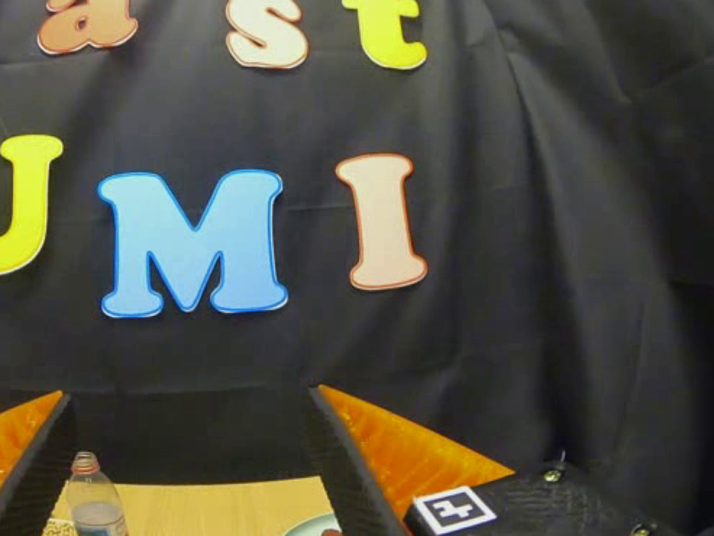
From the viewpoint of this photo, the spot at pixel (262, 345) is 0.857 meters away.
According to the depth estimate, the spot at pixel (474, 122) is 1.013 meters from the camera.
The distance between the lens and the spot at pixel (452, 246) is 0.982 meters.
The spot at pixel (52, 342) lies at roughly 0.727 meters from the camera.
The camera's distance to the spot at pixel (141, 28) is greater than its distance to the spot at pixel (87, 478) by 0.421 meters.
